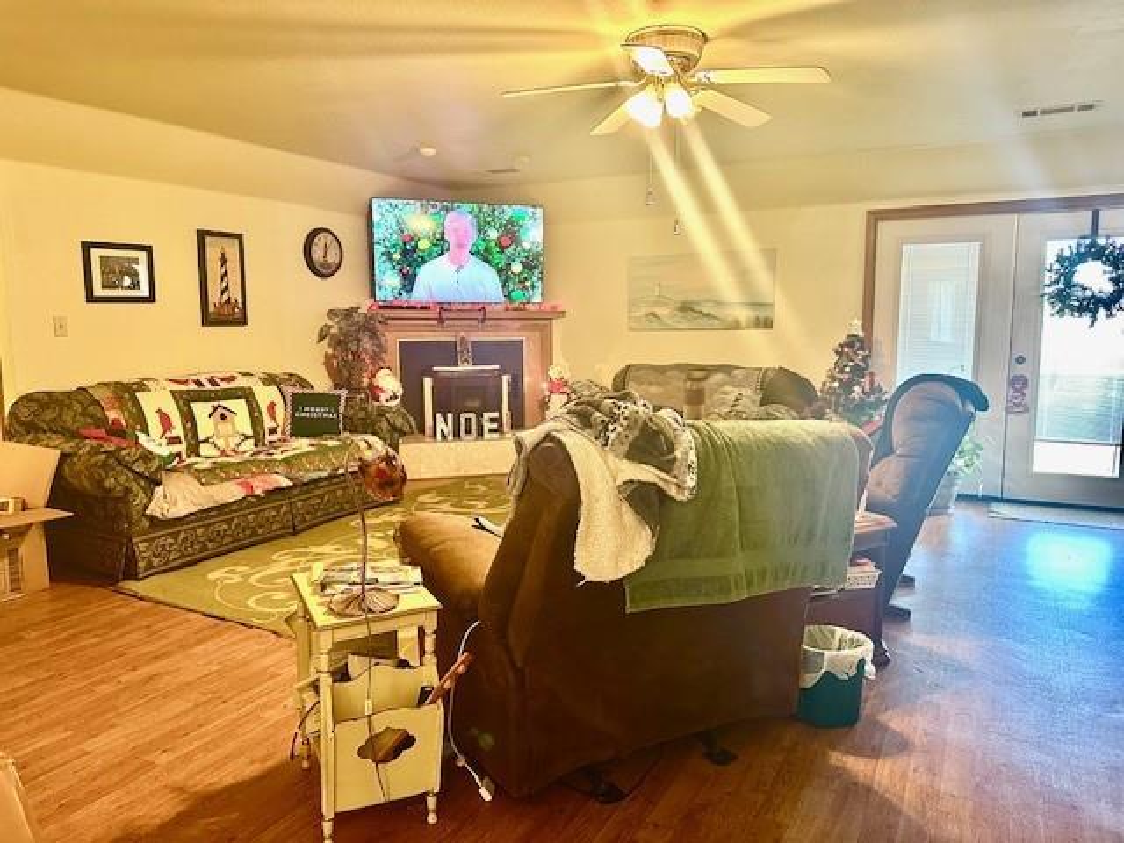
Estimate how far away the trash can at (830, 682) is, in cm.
253.1
